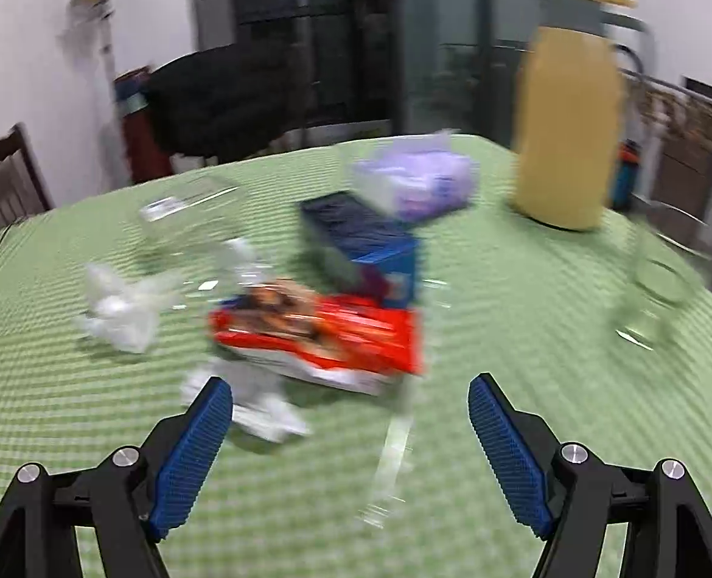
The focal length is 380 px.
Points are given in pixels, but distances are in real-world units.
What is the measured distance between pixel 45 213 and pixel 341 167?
0.664m

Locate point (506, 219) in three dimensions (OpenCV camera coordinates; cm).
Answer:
(18.5, -8.5, 43.2)

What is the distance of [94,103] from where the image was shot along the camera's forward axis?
1308mm

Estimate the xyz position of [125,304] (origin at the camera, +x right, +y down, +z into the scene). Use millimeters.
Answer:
(-202, 15, 284)

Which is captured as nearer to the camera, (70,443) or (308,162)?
(70,443)

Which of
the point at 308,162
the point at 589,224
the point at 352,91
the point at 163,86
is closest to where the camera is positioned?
the point at 589,224

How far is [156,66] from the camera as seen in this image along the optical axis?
4.542ft

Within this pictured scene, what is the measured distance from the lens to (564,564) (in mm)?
42

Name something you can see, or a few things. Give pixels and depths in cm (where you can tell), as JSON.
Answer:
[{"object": "red wrapper", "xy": [330, 334], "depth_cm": 24.6}, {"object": "yellow jug", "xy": [565, 121], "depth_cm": 34.2}, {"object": "purple tissue pack", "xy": [422, 179], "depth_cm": 40.4}, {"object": "drinking glass", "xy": [653, 297]}]

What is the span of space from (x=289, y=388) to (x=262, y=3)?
3.618 meters

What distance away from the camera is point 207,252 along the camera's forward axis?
1.342 ft

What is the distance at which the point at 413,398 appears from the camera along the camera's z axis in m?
0.241

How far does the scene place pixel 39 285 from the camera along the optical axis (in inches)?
14.97

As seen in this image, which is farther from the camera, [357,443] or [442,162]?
[442,162]

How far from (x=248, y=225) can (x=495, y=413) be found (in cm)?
41.8

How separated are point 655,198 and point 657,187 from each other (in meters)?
0.067

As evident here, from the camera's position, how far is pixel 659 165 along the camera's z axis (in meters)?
1.501

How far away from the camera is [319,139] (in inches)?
125.09
